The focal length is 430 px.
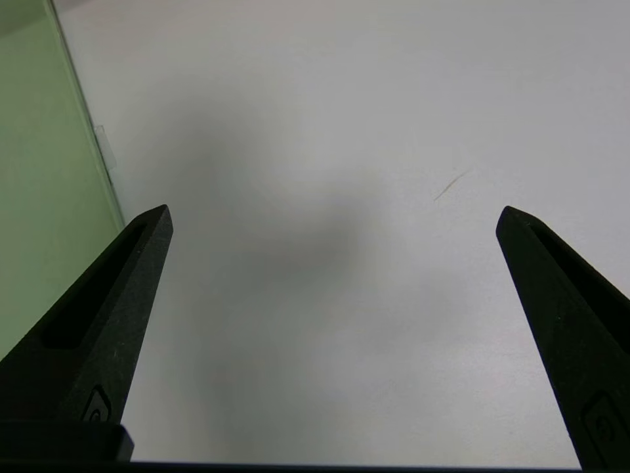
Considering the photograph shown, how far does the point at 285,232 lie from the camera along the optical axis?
0.266m

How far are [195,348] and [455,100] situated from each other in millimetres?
223

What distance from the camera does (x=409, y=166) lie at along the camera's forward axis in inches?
10.26

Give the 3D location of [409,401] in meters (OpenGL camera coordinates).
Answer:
(0.056, -0.098, -0.255)

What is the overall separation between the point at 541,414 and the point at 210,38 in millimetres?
307

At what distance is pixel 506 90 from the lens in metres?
0.257

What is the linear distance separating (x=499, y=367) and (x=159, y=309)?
21.1 cm

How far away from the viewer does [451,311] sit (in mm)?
255

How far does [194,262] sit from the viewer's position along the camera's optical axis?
27.2 cm

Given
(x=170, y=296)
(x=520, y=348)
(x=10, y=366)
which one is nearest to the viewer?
(x=10, y=366)

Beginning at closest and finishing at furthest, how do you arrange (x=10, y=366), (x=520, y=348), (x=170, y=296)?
1. (x=10, y=366)
2. (x=520, y=348)
3. (x=170, y=296)

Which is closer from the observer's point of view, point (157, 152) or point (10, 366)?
point (10, 366)

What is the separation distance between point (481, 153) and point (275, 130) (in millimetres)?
125

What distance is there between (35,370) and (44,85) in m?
0.290

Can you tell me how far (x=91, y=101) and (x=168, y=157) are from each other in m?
0.070

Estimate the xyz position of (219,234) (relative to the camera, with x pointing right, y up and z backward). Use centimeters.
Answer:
(-6.1, 0.1, -27.1)

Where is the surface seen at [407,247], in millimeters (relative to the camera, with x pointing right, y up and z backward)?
(55, -7, -259)

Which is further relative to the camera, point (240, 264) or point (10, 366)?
point (240, 264)

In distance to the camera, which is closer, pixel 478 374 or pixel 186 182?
pixel 478 374

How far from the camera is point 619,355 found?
73 mm

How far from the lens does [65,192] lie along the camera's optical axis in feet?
0.921

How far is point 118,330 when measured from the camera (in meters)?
0.081

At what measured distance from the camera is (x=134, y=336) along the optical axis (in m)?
0.091
